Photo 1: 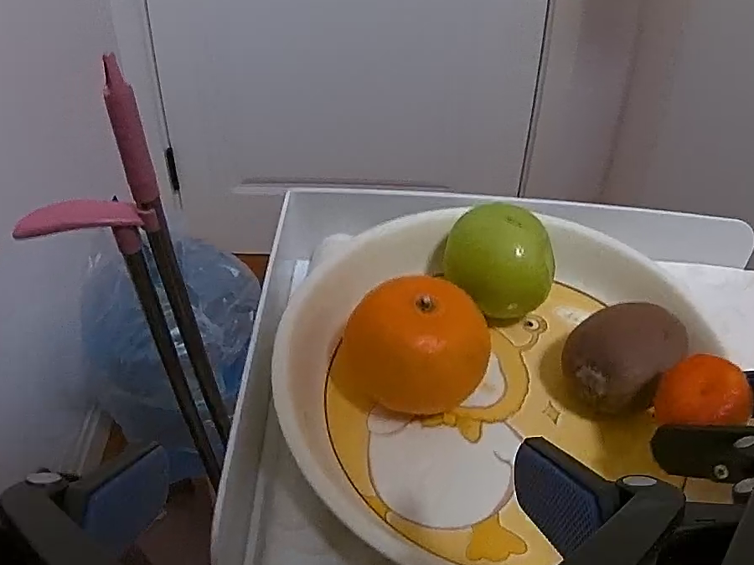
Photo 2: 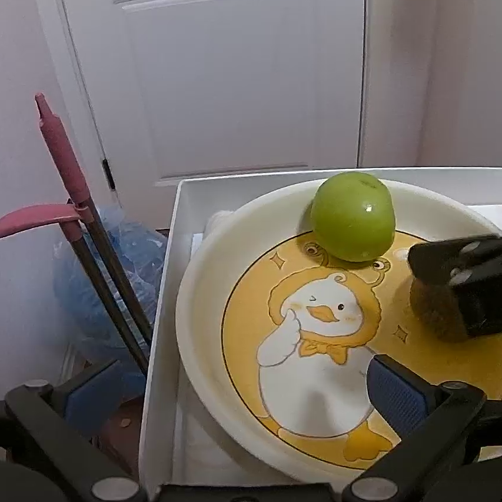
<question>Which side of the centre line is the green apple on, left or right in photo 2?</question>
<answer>right</answer>
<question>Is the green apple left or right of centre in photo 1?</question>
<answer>right</answer>
